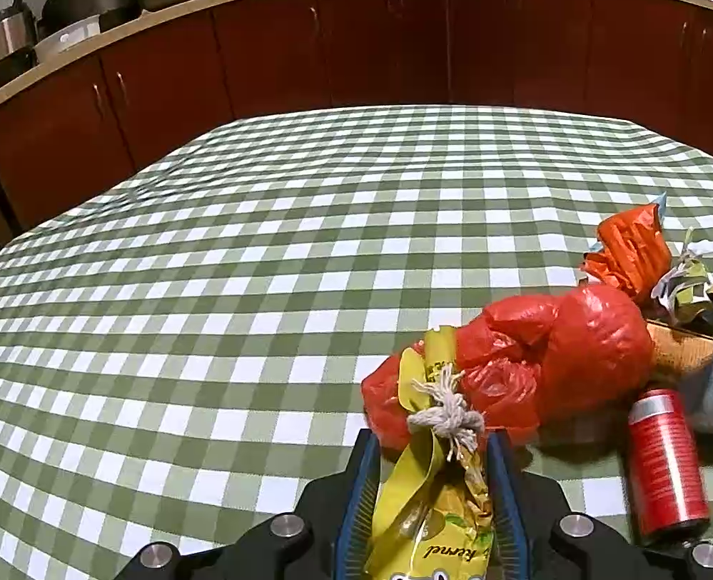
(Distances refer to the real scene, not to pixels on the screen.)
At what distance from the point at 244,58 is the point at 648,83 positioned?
4.584 ft

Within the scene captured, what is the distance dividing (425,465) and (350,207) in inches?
8.19

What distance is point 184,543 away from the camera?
0.133 m

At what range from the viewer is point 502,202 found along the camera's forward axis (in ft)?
0.874

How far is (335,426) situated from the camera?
6.44 inches

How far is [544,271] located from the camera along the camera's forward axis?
8.30 inches

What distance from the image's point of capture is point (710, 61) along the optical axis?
101.1 centimetres

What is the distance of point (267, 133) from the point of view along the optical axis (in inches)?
19.02

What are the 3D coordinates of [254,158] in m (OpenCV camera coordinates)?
(-0.105, -0.131, 0.421)

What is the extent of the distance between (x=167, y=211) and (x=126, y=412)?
7.94 inches

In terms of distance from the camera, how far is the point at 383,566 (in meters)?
0.094

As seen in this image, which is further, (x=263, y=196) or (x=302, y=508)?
(x=263, y=196)

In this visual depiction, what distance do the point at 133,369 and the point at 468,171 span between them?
0.253m

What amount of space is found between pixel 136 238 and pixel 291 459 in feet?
0.813

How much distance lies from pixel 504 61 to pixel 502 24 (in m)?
0.173

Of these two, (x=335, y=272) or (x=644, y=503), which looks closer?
(x=644, y=503)

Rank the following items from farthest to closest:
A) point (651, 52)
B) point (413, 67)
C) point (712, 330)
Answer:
point (413, 67) > point (651, 52) > point (712, 330)

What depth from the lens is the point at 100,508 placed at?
147 mm

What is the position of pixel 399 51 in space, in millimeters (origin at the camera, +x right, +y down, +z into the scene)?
(131, -956, 1581)

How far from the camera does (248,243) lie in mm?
278

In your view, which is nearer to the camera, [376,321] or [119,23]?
[376,321]

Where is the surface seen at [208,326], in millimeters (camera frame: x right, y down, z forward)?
(-78, 17, 223)

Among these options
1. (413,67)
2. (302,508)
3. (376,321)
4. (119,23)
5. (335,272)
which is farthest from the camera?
(413,67)
